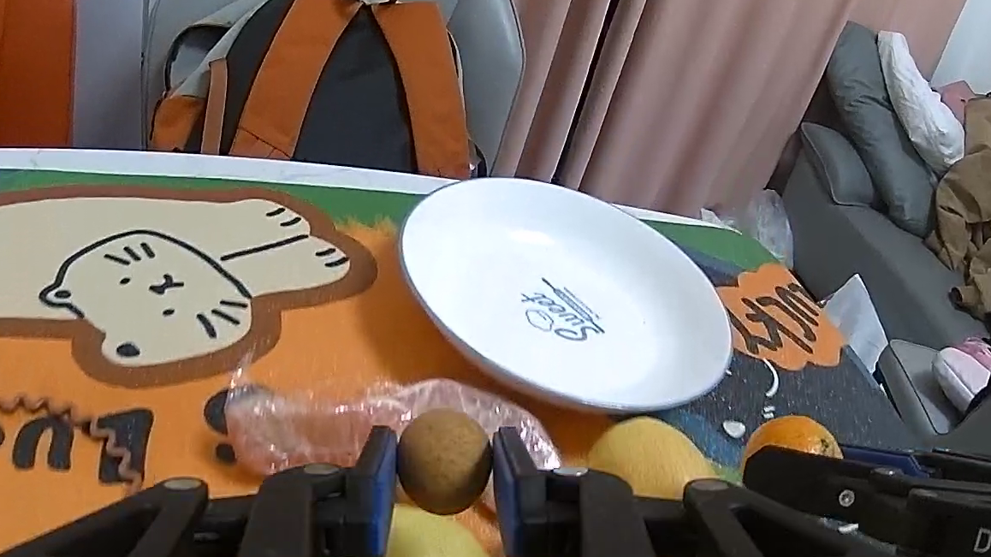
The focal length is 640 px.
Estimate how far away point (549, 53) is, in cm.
151.7
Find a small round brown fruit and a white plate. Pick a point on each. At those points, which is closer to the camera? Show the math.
Small round brown fruit: at (442, 447), depth ~ 12.3 cm
White plate: at (551, 286), depth ~ 40.6 cm
Comparison: 12.3 < 40.6
Closer to the camera: small round brown fruit
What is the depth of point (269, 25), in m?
0.665
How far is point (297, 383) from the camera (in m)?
0.305
